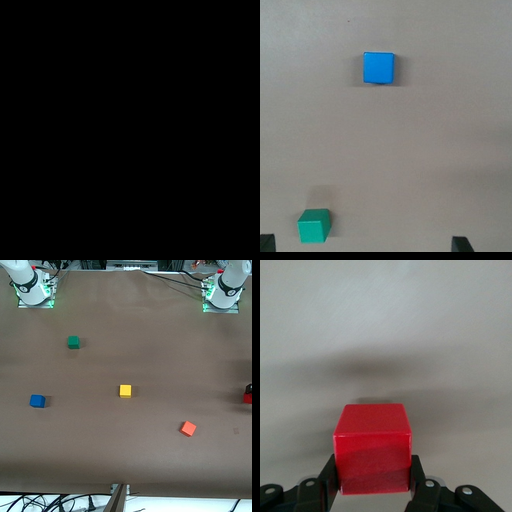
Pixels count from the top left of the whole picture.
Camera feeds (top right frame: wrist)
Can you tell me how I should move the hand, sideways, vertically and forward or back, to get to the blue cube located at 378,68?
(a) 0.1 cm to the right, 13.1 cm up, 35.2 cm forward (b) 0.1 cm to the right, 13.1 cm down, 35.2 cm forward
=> a
